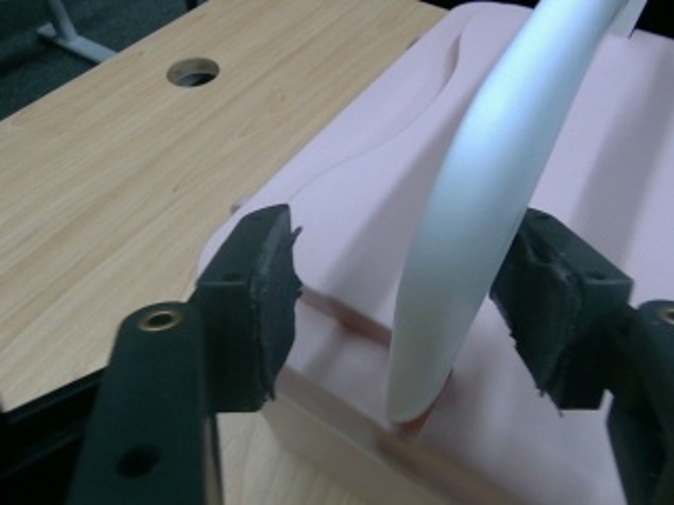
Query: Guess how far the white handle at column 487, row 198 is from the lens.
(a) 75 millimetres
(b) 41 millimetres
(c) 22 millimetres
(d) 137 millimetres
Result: (a)
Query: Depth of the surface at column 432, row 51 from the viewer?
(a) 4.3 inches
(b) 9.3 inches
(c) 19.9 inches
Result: (b)
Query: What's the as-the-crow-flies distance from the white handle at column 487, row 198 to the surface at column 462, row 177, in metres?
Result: 0.005 metres
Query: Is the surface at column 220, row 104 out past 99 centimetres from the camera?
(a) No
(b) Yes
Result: (a)
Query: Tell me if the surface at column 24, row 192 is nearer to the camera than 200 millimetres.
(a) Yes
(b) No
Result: (b)
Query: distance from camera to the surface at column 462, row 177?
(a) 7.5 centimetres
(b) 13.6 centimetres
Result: (a)
